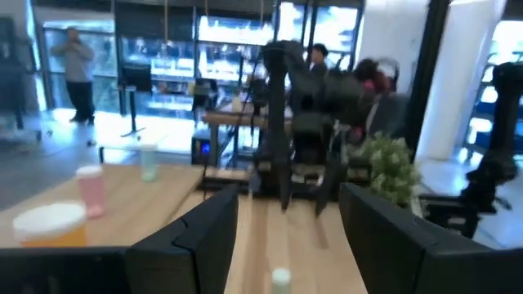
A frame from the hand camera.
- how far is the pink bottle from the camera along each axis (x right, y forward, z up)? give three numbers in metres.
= -0.208, 0.313, -0.030
